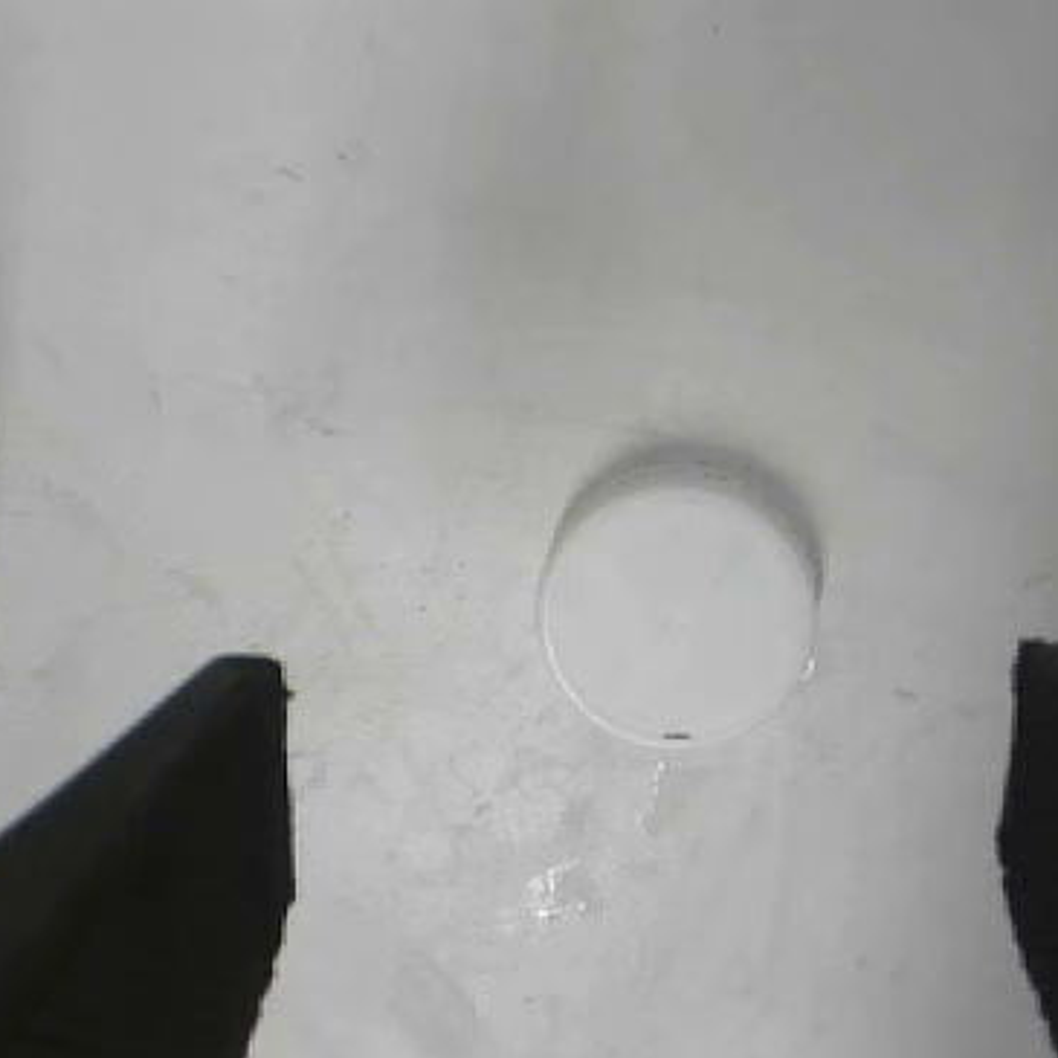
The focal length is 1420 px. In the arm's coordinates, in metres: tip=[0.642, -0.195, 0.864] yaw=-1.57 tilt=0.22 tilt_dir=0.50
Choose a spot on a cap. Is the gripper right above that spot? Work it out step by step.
Cap: pixel (679, 613)
Spot straight below the gripper: (700, 506)
Offset right in the image: about -0.003 m
Offset up in the image: about -0.016 m
Image right, in the arm's axes = (cos(yaw), sin(yaw)) = (cos(-1.57), sin(-1.57)) = (0.001, -1.000)
Image up, in the arm's axes = (-sin(yaw), cos(yaw)) = (1.000, 0.001)
Move = offset right * image right + offset up * image up = -0.003 * (0.001, -1.000) + (-0.016) * (1.000, 0.001) = (-0.016, 0.003) m
Target = tip + move = (0.642, -0.195) + (-0.016, 0.003) = (0.626, -0.192) m
Length of the move = sqrt((-0.016)^2 + 0.003^2) = 0.016 m
Lined up (within 0.02 m)? 0.016 < 0.02, so yes
